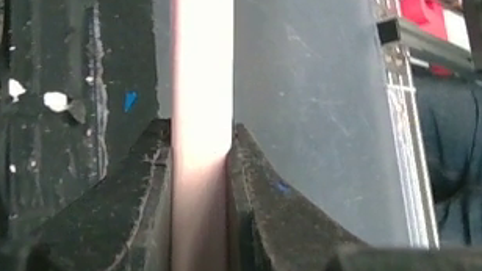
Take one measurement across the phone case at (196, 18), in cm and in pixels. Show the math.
True span ≈ 1.2 cm
Opposite edges: (171, 18), (232, 18)
Span in the image = 232 - 171 = 61 px
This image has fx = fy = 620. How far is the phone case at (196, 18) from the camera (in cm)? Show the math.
Distance = focal length × true span / span in the image = 620 × 1.2 / 61 = 12.2 cm
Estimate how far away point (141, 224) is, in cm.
8.3
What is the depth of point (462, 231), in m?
0.90
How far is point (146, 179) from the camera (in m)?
0.10
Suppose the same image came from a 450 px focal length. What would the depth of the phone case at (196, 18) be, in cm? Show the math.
Distance = focal length × true span / span in the image = 450 × 1.2 / 61 = 8.9 cm
